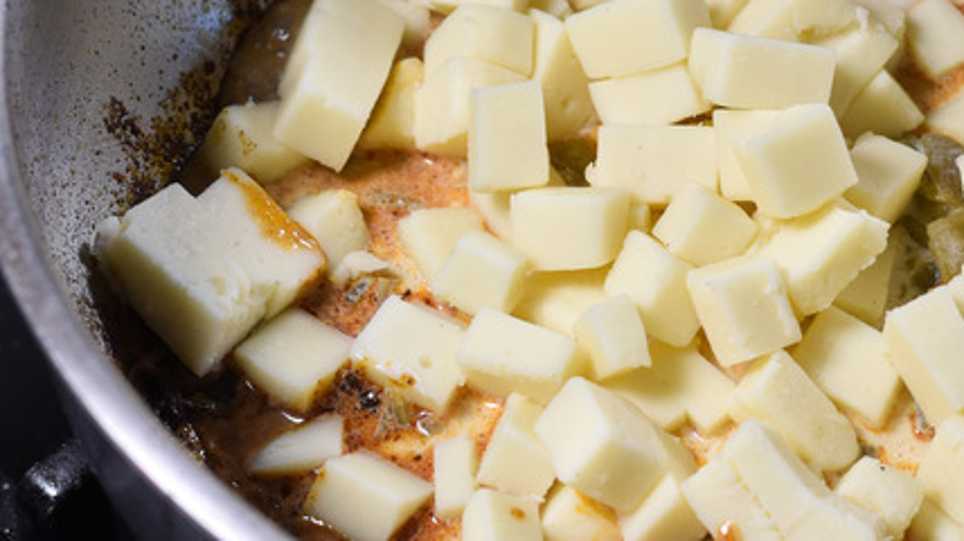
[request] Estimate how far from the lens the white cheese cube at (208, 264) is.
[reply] About 34.5cm
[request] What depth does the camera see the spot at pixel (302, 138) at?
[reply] About 36.6cm
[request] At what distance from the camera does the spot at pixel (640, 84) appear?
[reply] About 37.0cm
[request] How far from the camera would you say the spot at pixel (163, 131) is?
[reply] About 37.1cm
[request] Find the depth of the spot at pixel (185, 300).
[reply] About 34.0cm
